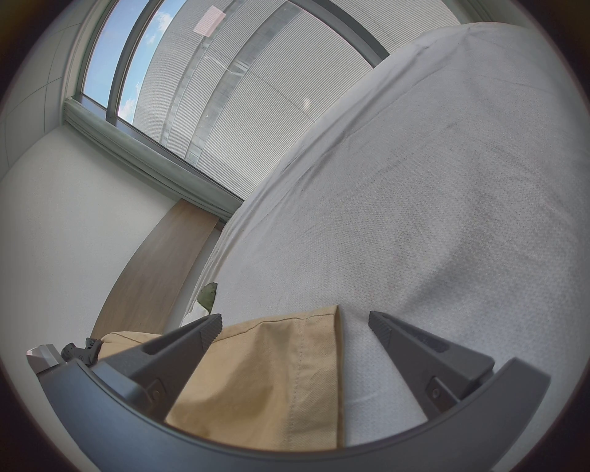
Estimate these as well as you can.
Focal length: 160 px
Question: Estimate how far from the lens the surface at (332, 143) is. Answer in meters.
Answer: It's roughly 0.270 meters from the lens.

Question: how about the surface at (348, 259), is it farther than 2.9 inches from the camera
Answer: Yep.

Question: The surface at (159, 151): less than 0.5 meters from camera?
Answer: Nope.

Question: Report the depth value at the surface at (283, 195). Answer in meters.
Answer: Depth: 0.349 meters.

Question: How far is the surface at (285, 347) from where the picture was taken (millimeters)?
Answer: The depth is 105 millimeters.

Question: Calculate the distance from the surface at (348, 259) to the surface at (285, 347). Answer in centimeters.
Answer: Around 8.1 centimeters.

